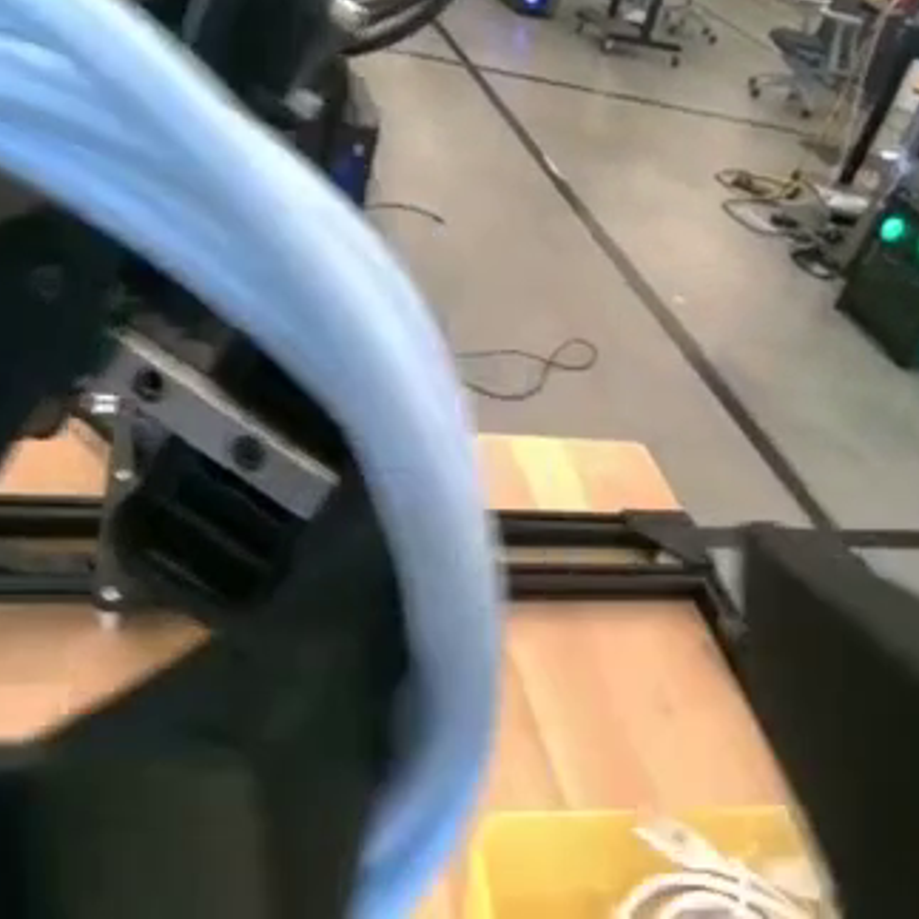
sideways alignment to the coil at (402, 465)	0.019 m left
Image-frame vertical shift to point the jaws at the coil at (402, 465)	up
